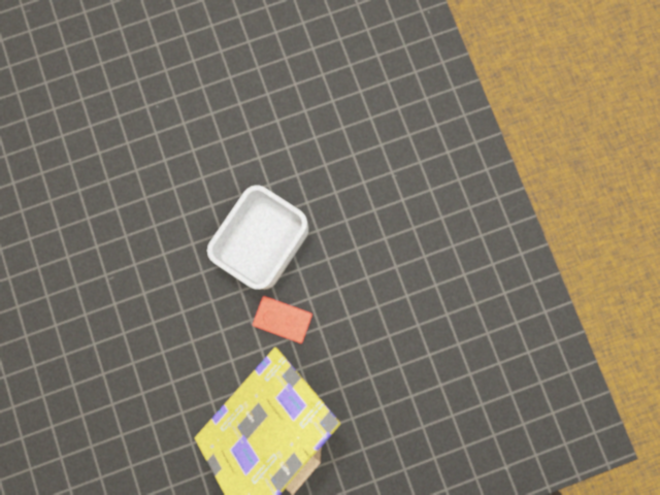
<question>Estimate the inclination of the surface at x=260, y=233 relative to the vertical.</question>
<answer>90 deg</answer>
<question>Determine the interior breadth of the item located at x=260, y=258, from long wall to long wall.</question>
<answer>75 mm</answer>
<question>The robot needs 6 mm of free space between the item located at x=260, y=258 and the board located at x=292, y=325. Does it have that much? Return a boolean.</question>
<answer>true</answer>
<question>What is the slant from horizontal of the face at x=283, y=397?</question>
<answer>38 deg</answer>
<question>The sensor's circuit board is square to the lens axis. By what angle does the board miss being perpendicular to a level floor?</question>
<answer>84 deg</answer>
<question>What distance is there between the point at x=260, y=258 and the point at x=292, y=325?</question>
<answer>93 mm</answer>
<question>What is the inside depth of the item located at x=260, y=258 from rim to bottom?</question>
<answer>46 mm</answer>
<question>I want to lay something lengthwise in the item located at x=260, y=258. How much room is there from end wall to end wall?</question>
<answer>96 mm</answer>
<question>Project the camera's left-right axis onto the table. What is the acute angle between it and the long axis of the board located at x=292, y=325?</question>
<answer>20 deg</answer>
